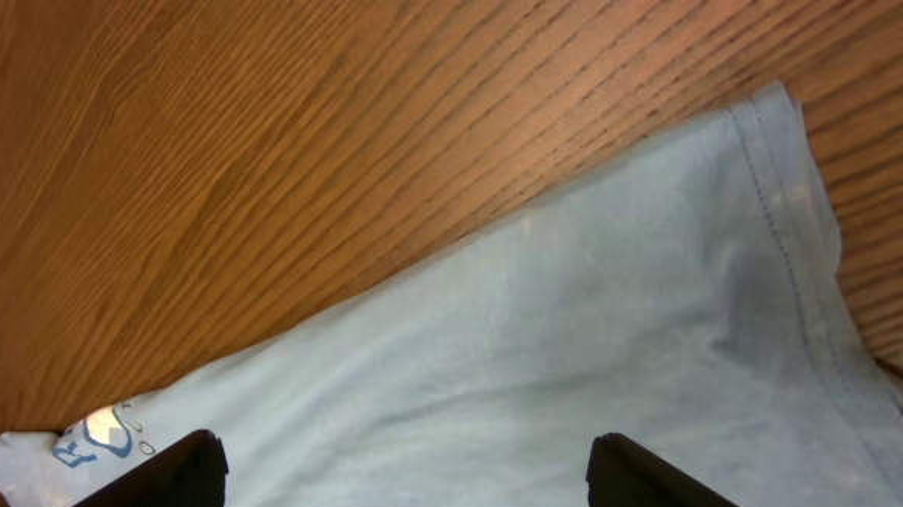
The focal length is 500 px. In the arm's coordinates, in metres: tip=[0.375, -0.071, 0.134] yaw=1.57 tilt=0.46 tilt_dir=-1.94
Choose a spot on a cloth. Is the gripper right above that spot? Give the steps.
Cloth: pixel (634, 315)
Going straight down, the gripper lands at: (543, 278)
Offset right in the image ≈ 0.037 m
Offset up in the image ≈ -0.011 m
Image right, in the arm's axes = (cos(yaw), sin(yaw)) = (cos(1.57), sin(1.57)) = (0.001, 1.000)
Image up, in the arm's axes = (-sin(yaw), cos(yaw)) = (-1.000, 0.001)
Move = offset right * image right + offset up * image up = 0.037 * (0.001, 1.000) + (-0.011) * (-1.000, 0.001) = (0.011, 0.037) m
Goal = tip + move = (0.375, -0.071) + (0.011, 0.037) = (0.386, -0.034) m
Length of the move = sqrt(0.011^2 + 0.037^2) = 0.039 m
Lined up (within 0.02 m)? 0.039 >= 0.02, so no
